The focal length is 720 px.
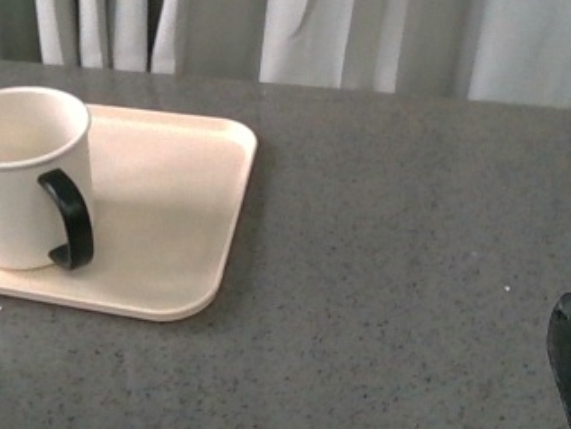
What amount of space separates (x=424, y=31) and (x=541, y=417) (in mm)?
364

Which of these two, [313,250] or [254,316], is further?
[313,250]

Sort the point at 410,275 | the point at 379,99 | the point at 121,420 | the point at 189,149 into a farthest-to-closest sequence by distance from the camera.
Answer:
the point at 379,99 > the point at 189,149 > the point at 410,275 > the point at 121,420

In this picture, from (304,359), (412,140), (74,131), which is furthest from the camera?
(412,140)

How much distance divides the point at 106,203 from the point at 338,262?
16.9 cm

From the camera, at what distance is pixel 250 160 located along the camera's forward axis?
54.9cm

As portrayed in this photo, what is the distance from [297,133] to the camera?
0.60 metres

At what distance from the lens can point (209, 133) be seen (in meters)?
0.59

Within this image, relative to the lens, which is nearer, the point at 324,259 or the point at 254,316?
the point at 254,316

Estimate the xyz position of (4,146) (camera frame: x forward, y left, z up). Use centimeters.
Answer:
(45.9, 18.8, 4.5)

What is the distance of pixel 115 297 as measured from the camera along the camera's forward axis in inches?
16.97

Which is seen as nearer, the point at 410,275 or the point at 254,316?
the point at 254,316

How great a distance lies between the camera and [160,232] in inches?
19.08

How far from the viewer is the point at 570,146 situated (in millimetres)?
614

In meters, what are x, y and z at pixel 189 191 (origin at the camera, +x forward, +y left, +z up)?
(0.525, 0.072, 0.018)

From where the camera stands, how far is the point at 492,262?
0.49 m

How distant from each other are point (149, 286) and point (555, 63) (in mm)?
403

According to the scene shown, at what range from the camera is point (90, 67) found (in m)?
0.68

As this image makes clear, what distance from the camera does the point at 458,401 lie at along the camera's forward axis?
397 mm

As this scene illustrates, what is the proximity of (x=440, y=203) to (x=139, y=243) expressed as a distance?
0.22 m

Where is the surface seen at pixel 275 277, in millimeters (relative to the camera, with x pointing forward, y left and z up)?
(461, 7, -39)

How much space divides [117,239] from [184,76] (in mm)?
253

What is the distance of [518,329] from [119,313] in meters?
0.23
